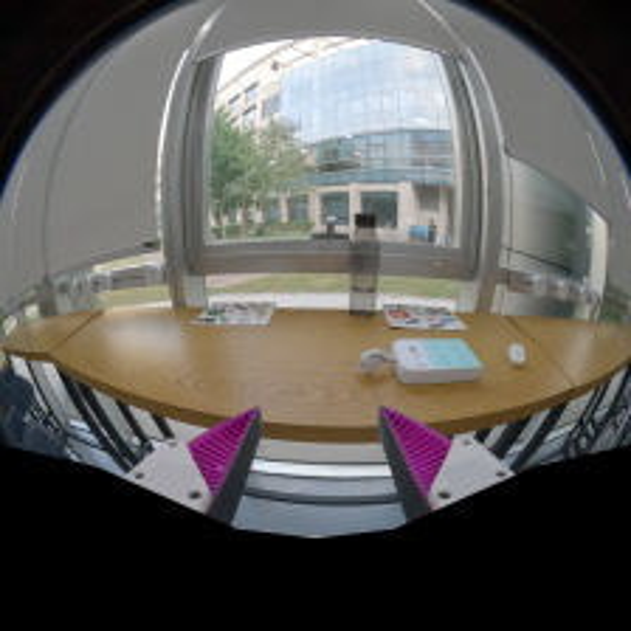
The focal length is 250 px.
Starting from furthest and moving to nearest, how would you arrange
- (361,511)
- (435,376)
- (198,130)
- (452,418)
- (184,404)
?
(361,511) > (198,130) > (435,376) > (184,404) > (452,418)

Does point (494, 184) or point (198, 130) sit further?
point (198, 130)

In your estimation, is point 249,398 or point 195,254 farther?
point 195,254

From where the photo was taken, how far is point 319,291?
0.77 m

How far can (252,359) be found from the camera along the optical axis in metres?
0.44

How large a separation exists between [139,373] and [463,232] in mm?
907

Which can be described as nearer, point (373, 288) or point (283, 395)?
point (283, 395)

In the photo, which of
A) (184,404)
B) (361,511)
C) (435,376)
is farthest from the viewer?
(361,511)

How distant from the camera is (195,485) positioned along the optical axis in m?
0.06

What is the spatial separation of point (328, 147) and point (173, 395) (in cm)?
72.8

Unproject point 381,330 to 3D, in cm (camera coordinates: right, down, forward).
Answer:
(14.8, 3.7, 54.3)

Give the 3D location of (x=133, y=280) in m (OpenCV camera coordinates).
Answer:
(-0.657, -0.124, 0.701)

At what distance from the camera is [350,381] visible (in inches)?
15.01

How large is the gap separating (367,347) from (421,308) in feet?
0.92

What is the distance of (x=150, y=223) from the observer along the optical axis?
576mm

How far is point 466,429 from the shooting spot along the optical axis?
0.932 feet

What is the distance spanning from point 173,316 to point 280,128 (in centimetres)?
65.3

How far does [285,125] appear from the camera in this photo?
581 mm

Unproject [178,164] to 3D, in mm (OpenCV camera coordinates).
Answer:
(-418, -457, 556)

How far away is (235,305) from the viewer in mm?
702

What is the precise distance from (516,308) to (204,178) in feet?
6.07

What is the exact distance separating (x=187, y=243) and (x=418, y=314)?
0.72 m

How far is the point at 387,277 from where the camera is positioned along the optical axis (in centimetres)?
75.7
